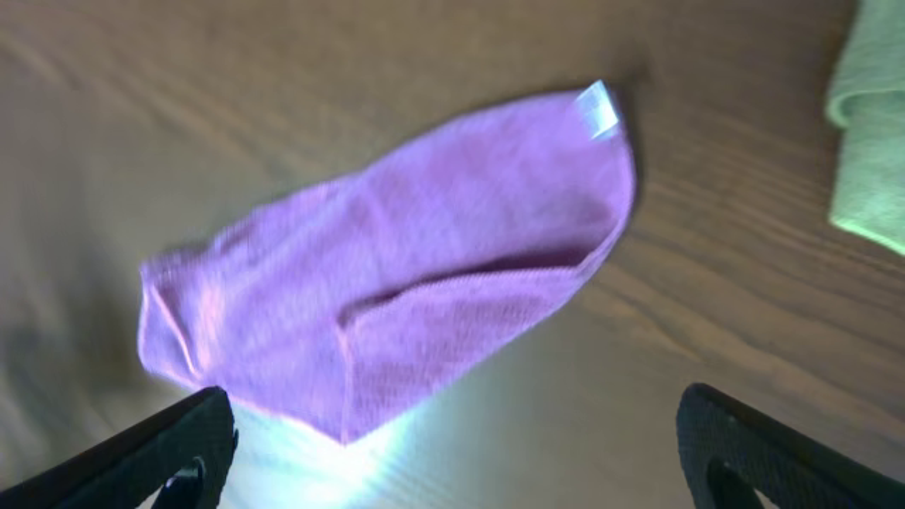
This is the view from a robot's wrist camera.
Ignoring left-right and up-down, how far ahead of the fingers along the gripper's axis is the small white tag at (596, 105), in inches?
Still 7.6in.

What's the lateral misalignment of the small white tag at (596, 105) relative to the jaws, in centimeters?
8.0cm right.

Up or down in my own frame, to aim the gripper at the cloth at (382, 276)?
It's down.

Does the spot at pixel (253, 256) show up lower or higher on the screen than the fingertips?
In the photo, the spot at pixel (253, 256) appears higher than the fingertips.

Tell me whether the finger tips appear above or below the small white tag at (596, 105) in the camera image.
The finger tips appear below the small white tag at (596, 105) in the camera image.

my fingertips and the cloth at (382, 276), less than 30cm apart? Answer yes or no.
Yes.

